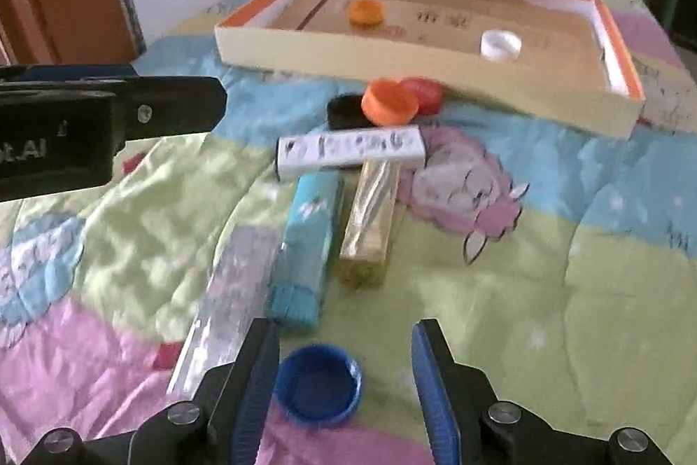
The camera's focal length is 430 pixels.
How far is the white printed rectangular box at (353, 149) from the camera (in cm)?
22.5
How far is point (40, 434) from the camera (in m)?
0.132
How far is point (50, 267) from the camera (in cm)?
19.0
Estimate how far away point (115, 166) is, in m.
0.240
